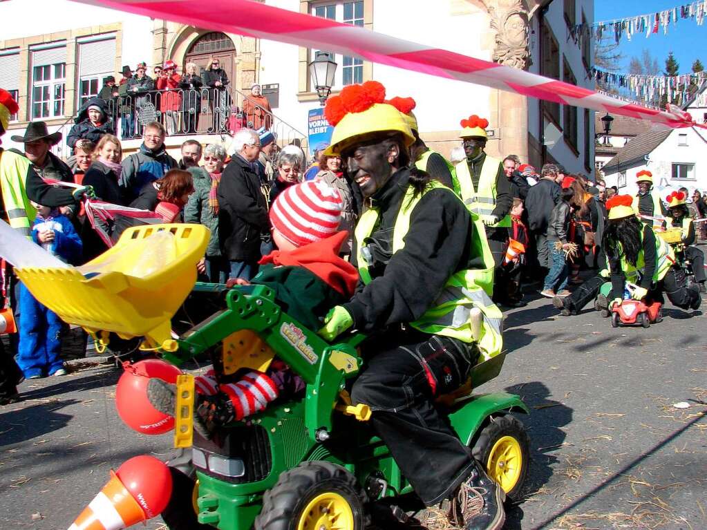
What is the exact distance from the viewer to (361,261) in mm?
3367

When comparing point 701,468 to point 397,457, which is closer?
point 397,457

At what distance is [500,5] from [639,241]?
1008 cm

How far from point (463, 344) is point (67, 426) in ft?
9.36

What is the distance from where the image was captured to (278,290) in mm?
2670

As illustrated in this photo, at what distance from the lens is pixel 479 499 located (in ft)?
9.52

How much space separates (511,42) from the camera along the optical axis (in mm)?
16562

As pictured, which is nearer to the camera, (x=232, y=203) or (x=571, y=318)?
(x=232, y=203)

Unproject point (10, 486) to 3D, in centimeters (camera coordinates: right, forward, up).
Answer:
(-172, 360, -111)

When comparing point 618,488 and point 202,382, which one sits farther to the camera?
point 618,488

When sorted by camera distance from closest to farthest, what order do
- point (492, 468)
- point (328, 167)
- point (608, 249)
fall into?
1. point (492, 468)
2. point (328, 167)
3. point (608, 249)

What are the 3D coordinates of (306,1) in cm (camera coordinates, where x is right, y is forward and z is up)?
(-123, 1873, 691)

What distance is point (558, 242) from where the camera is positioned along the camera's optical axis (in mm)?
10844

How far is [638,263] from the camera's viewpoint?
8508 mm

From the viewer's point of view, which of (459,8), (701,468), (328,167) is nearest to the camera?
(701,468)

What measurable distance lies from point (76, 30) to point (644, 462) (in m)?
21.5

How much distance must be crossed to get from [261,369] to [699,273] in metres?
9.72

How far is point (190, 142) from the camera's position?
8141mm

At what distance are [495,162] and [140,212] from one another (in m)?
4.19

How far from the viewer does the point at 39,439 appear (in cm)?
436

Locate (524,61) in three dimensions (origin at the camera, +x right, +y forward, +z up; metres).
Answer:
(3.97, 16.59, 4.71)

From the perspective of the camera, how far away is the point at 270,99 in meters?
18.9

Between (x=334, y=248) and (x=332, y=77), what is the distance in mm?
9839
